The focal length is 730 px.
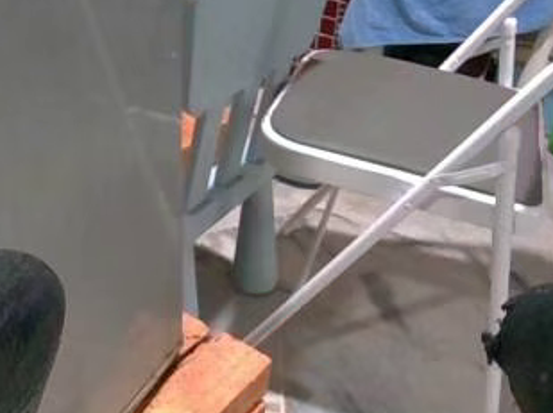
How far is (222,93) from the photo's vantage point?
3.022 ft

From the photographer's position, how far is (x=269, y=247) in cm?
126.3

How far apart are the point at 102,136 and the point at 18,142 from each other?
0.344 ft

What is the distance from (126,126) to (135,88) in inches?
1.31

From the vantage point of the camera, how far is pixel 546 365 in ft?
0.31

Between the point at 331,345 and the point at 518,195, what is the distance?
1.420ft

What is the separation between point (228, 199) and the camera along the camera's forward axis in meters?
1.07

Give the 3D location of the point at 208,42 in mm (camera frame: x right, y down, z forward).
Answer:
(-78, -184, 835)

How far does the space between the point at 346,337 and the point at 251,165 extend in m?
0.34

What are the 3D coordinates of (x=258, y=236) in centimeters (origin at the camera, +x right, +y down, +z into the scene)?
(-3.3, 5.4, 124.4)

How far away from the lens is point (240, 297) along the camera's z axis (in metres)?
1.28

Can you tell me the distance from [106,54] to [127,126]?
79mm

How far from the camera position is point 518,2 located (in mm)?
1158

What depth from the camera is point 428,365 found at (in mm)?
1199

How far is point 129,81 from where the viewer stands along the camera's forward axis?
62.3cm

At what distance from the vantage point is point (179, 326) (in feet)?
2.82

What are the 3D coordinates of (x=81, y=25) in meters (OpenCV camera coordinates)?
(-0.146, -0.134, 0.542)

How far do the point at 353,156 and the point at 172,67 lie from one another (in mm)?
324
